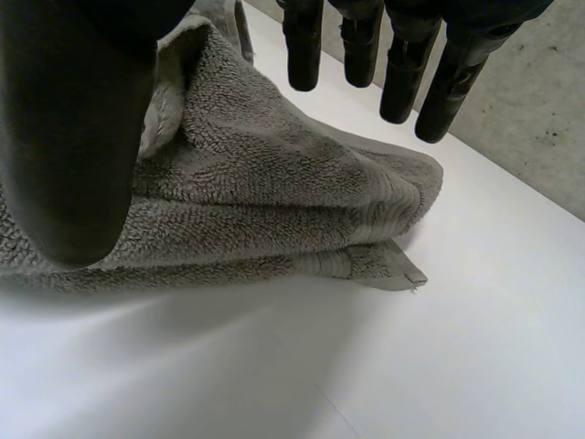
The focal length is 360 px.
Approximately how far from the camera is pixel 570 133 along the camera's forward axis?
0.507m

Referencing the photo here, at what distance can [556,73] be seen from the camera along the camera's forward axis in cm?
50.1

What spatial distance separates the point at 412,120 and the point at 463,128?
95 mm

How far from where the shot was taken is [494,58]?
0.544 m

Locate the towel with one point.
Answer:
[275,191]

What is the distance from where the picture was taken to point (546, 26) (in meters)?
0.497

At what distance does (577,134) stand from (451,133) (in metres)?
0.171

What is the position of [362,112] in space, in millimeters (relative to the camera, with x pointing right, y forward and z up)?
(104, 514, 148)

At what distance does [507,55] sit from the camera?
1.748 ft

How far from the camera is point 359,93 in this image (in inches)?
22.86

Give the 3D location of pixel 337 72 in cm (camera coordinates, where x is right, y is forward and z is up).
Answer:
(8.5, 63.0, 25.2)

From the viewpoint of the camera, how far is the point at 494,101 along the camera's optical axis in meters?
0.558

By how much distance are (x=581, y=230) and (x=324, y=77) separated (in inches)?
16.93

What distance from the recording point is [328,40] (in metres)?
0.720

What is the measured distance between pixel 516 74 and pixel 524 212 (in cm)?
22.3
